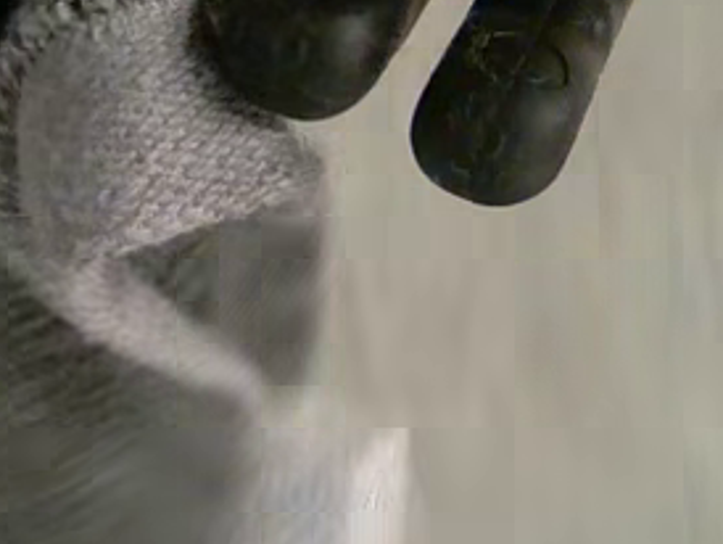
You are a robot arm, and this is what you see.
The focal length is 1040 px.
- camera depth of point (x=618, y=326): 60.1 cm.
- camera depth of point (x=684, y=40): 57.3 cm.
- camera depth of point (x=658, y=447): 61.8 cm.
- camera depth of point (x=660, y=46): 57.2 cm.
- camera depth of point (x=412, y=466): 60.4 cm.
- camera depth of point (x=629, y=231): 59.1 cm.
